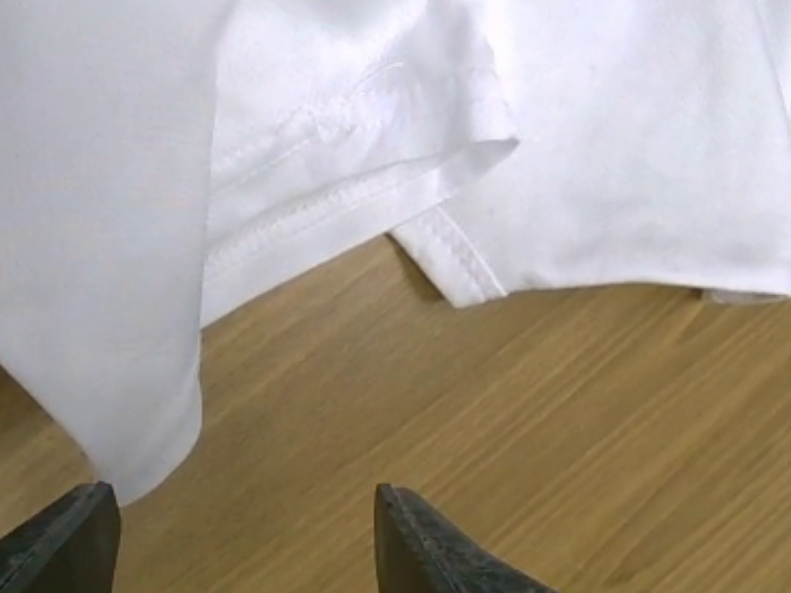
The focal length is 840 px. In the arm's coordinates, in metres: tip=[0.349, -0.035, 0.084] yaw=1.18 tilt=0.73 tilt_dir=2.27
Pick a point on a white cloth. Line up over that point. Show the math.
White cloth: pixel (110, 106)
Going straight down, the gripper lands at: (178, 438)
Offset right in the picture ≈ -0.012 m
Offset up in the picture ≈ 0.069 m
Picture right, in the arm's axes = (cos(yaw), sin(yaw)) = (cos(1.18), sin(1.18)) = (0.381, 0.925)
Picture up, in the arm's axes = (-sin(yaw), cos(yaw)) = (-0.925, 0.381)
Move = offset right × picture right + offset up × picture up = -0.012 × (0.381, 0.925) + 0.069 × (-0.925, 0.381) = (-0.068, 0.015) m
New position = tip + move = (0.349, -0.035) + (-0.068, 0.015) = (0.281, -0.020) m
Distance to move = √((-0.068)² + 0.015²) = 0.070 m
Lined up before moving (within 0.02 m)? 0.070 ≥ 0.02, so no
